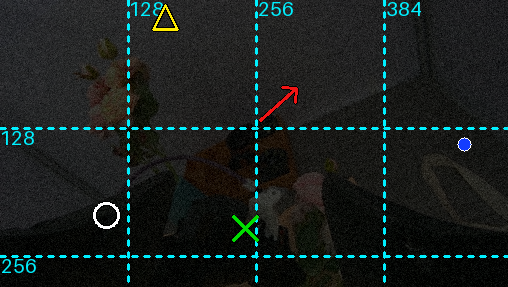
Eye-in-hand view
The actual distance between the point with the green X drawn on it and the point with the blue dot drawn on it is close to 459 mm.
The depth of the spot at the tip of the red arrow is 736 mm.
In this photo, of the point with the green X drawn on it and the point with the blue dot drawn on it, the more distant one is the point with the blue dot drawn on it.
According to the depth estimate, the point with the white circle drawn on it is 84 mm from the camera.
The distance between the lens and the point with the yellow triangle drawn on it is 621 mm.
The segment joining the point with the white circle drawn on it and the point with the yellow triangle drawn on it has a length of 652 mm.
